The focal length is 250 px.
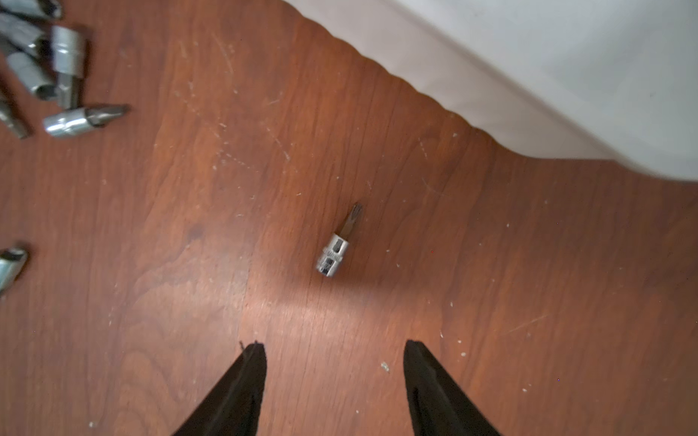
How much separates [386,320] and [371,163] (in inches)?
3.29

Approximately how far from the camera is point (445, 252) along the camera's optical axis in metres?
0.146

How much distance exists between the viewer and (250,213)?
133 millimetres

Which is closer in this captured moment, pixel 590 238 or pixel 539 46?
pixel 539 46

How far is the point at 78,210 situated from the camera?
4.90 inches

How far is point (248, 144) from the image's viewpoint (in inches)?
5.05

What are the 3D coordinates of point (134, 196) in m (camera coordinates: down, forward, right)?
(-0.011, 0.126, -0.112)

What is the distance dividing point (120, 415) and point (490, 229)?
0.235 m

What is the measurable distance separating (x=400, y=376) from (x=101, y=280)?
17.5 cm

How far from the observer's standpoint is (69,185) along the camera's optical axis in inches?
4.82

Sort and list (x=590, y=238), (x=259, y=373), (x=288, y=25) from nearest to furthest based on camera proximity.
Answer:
1. (x=259, y=373)
2. (x=288, y=25)
3. (x=590, y=238)

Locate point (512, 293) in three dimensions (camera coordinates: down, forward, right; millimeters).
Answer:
(41, 154, 96)

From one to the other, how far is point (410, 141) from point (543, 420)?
18.5 cm

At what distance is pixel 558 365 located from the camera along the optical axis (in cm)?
16.4

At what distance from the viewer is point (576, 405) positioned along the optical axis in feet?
0.553

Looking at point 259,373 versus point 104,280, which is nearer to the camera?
point 259,373

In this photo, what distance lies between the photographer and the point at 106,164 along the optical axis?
12.3cm
